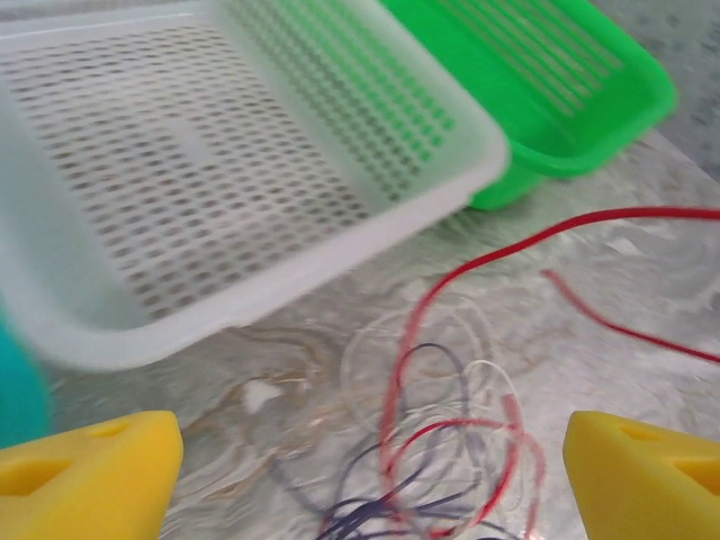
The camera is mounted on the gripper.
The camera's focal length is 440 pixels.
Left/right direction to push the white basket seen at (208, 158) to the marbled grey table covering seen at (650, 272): right.
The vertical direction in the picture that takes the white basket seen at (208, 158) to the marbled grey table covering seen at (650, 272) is down.
